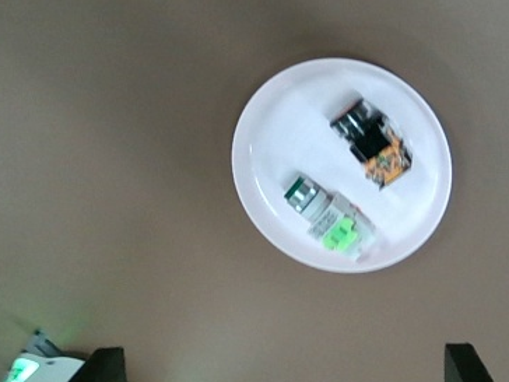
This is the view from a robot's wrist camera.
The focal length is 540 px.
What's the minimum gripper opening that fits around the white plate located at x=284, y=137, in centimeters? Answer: 18.4 centimeters
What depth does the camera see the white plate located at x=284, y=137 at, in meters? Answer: 0.461 meters
